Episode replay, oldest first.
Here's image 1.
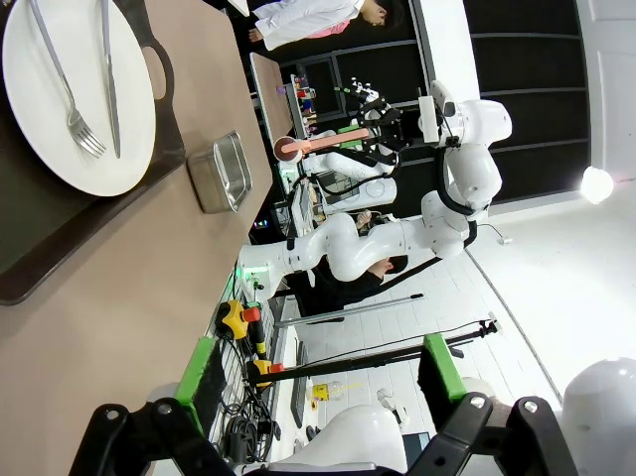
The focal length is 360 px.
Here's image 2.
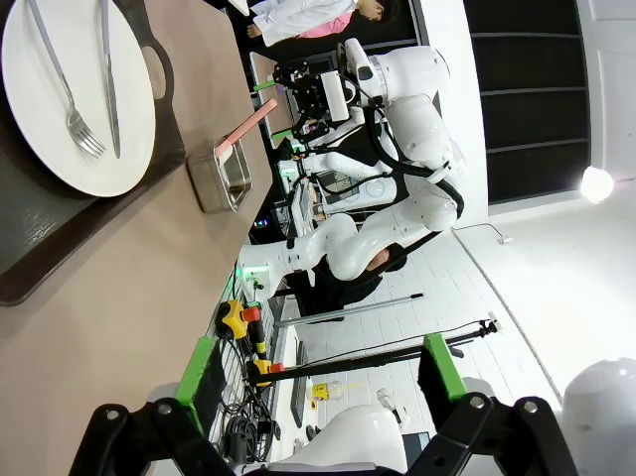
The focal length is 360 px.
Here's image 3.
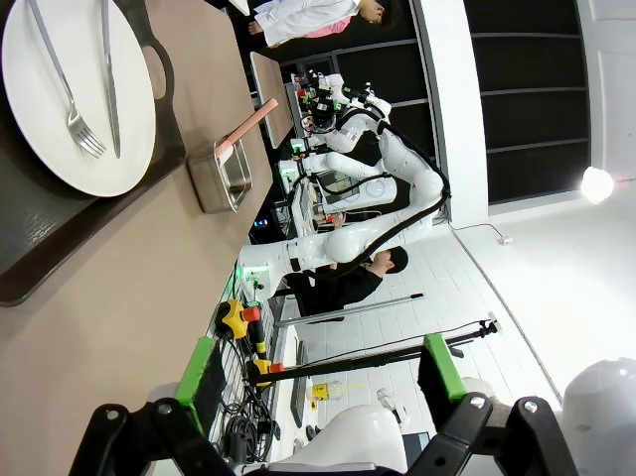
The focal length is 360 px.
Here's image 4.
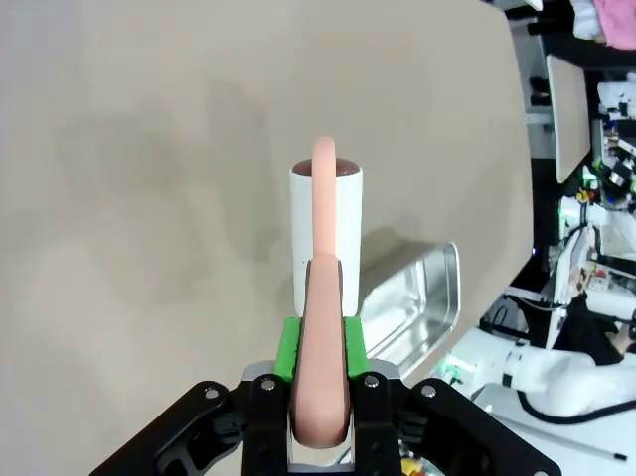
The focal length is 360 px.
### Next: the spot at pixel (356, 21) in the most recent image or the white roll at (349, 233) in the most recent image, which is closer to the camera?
white roll at (349, 233) in the most recent image

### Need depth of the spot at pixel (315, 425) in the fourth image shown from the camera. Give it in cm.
9.6

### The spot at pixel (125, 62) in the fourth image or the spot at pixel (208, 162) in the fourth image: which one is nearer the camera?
spot at pixel (125, 62) in the fourth image

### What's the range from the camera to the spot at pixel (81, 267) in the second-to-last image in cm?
28.2

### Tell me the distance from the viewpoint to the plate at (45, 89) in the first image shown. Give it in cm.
22.8

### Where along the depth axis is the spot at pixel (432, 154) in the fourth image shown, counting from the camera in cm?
46.5

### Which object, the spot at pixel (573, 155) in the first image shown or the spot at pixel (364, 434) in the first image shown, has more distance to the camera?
spot at pixel (573, 155) in the first image shown

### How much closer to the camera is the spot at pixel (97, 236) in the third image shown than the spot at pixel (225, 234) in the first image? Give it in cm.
36.2

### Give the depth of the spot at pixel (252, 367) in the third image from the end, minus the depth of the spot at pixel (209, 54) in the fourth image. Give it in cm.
74.8

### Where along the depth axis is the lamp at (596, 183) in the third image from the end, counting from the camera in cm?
249.9

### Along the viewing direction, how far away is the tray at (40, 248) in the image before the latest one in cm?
22.8

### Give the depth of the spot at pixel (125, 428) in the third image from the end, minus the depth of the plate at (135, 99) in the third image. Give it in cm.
-29.8

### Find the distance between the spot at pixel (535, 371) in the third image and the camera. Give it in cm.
259.8

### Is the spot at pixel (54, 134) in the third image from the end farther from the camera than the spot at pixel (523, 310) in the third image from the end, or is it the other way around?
spot at pixel (523, 310) in the third image from the end

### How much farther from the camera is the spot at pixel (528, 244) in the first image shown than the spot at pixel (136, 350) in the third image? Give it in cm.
374.1

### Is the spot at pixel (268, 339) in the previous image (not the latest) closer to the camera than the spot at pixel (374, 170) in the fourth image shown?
No.

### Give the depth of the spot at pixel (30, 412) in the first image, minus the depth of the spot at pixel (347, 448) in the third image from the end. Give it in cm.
-24.0

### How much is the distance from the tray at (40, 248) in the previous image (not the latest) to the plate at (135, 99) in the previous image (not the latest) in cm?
23.8

